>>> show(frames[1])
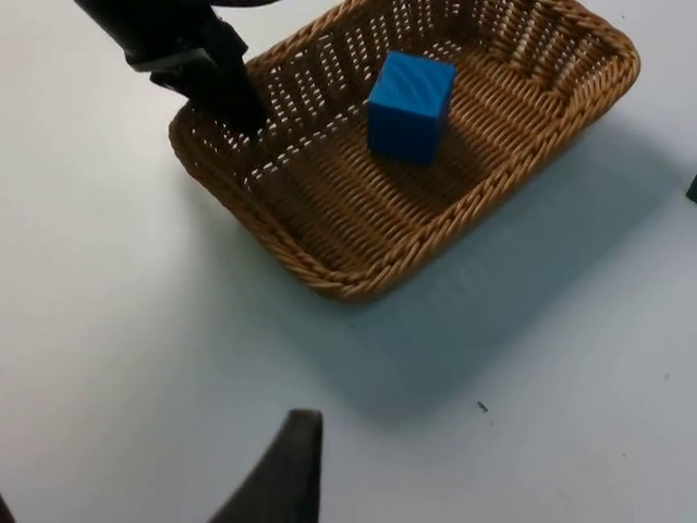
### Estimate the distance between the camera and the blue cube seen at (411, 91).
~18.1 in

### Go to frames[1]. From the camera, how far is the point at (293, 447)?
~3.8 in

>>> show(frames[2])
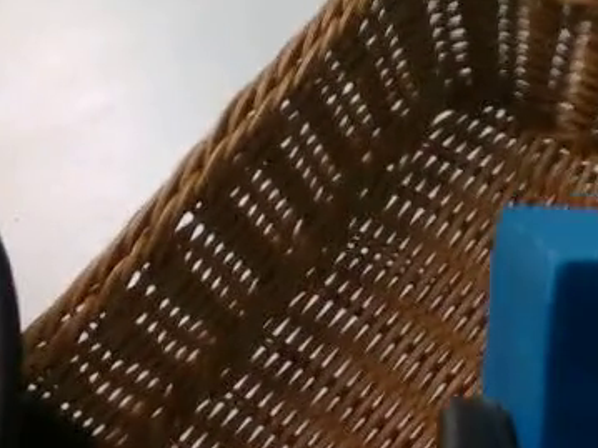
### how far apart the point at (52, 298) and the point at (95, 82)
~5.3 in

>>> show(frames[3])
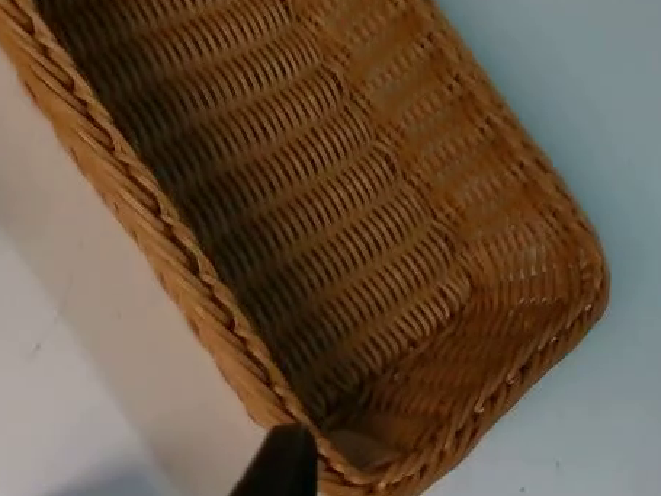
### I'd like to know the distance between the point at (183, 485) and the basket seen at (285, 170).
~6.1 in

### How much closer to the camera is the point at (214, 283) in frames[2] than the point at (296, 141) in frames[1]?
3.4 in

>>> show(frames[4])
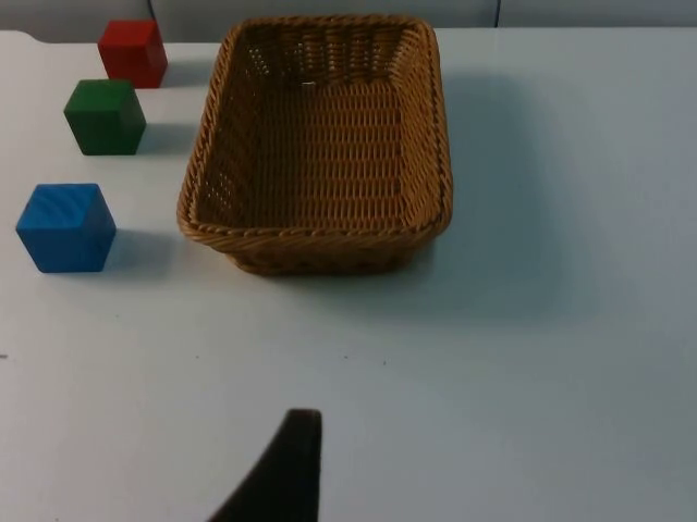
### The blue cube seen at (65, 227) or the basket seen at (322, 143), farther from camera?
The basket

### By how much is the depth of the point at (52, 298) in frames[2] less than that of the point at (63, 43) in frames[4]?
10.0 in

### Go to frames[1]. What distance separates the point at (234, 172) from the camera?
~19.6 in

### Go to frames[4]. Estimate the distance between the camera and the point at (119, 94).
~23.9 in

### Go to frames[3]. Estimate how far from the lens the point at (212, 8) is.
~17.8 in

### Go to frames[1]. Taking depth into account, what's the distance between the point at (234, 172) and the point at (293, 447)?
~16.6 in

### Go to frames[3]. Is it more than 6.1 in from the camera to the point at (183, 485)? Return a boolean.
True

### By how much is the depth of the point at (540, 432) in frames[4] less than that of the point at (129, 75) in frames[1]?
6.2 in

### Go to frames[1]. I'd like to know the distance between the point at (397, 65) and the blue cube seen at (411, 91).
~1.2 in

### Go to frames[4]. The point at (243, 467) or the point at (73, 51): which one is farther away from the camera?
The point at (73, 51)

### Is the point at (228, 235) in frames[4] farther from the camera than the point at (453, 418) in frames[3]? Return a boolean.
True

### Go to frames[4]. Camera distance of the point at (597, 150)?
~23.9 in

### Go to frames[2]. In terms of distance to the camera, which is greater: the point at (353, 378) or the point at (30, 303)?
The point at (30, 303)

